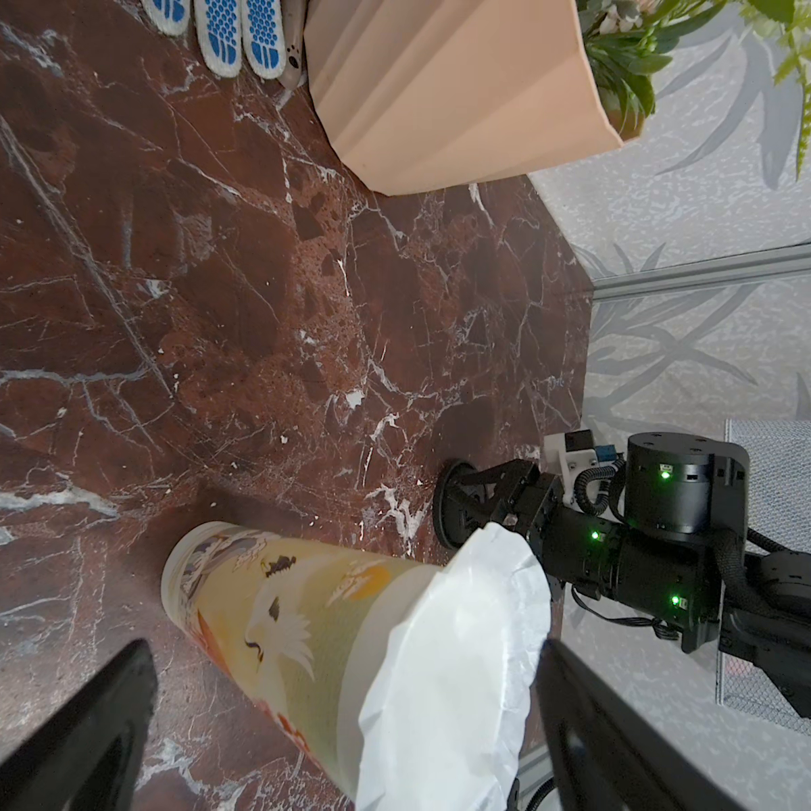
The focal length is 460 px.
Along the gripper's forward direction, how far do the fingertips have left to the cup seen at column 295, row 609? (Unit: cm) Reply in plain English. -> Still 6.0 cm.
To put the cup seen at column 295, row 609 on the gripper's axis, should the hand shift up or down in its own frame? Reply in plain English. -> You'd move down.
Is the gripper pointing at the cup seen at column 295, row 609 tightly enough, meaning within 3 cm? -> No.
